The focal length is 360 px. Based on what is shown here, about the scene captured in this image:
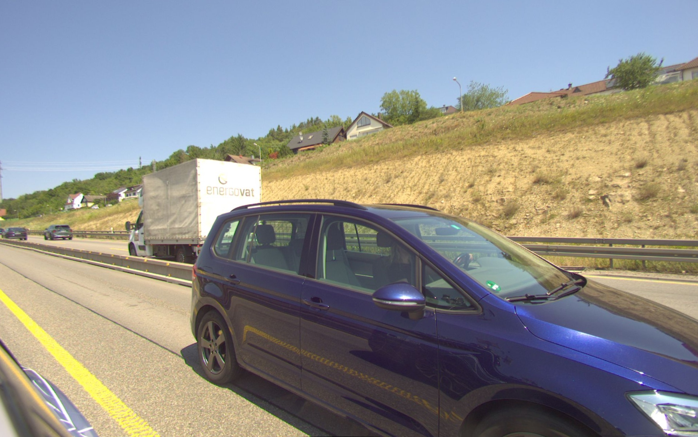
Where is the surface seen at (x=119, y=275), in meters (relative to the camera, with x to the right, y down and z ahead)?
(-6.78, 1.71, 10.99)

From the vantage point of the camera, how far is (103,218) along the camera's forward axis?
61.3 meters

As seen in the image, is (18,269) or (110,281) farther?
(18,269)

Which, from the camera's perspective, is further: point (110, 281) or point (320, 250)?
point (110, 281)

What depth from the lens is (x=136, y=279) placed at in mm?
9866

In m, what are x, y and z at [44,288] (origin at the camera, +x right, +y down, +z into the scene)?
(-7.17, 1.67, 8.69)

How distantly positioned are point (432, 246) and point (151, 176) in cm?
1222

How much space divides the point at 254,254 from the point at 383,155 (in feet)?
87.4

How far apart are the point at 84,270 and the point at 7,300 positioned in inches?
215

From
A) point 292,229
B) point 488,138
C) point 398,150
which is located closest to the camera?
point 292,229

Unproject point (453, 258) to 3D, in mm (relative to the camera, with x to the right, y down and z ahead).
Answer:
(1019, 372, 3379)

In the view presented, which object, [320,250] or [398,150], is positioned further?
[398,150]

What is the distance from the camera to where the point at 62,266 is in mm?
13810

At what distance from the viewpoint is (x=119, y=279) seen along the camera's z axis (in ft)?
32.8

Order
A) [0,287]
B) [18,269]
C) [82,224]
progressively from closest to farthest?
1. [0,287]
2. [18,269]
3. [82,224]

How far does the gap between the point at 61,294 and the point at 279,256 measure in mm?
6424

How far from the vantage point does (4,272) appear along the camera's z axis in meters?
12.3

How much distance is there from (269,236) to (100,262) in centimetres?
1147

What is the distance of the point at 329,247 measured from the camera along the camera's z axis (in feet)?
13.1

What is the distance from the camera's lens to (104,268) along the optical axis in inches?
496

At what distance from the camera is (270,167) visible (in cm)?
1176

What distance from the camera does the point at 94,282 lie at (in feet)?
31.8

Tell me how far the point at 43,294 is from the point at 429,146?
80.3 feet
